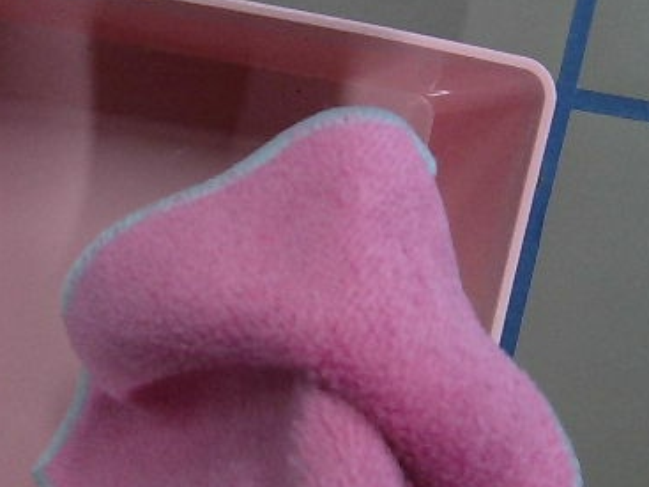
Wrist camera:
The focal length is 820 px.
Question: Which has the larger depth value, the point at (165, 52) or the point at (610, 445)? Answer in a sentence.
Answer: The more distant is the point at (610, 445).

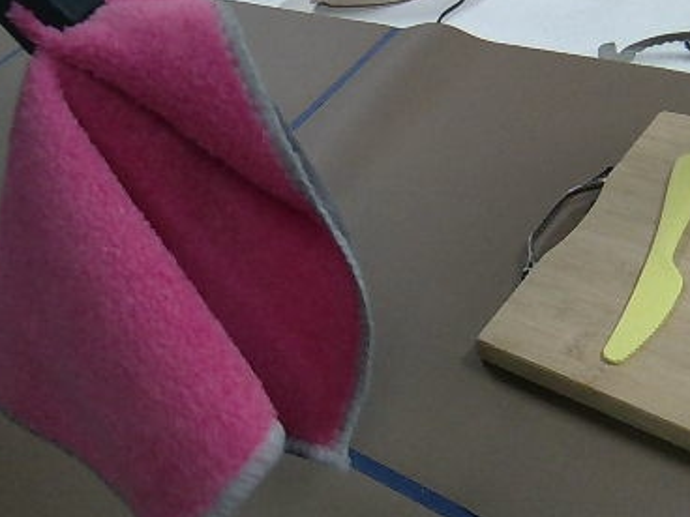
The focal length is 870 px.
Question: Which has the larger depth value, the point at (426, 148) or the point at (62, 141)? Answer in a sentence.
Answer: The more distant is the point at (426, 148).

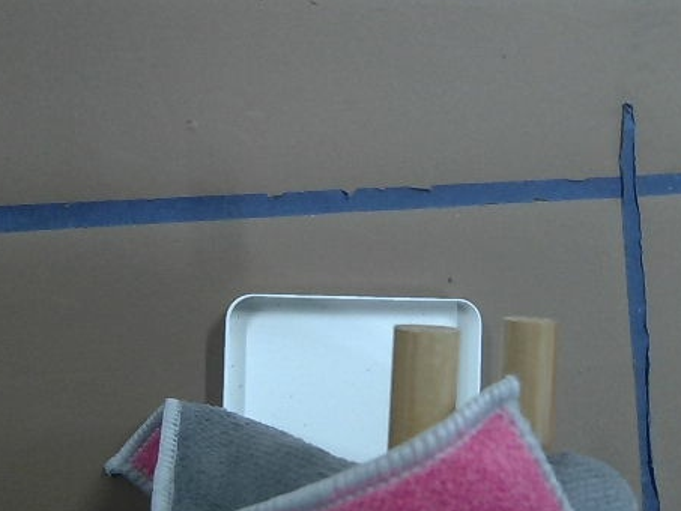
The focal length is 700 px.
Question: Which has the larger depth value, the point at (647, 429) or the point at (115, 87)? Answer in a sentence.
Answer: The more distant is the point at (647, 429).

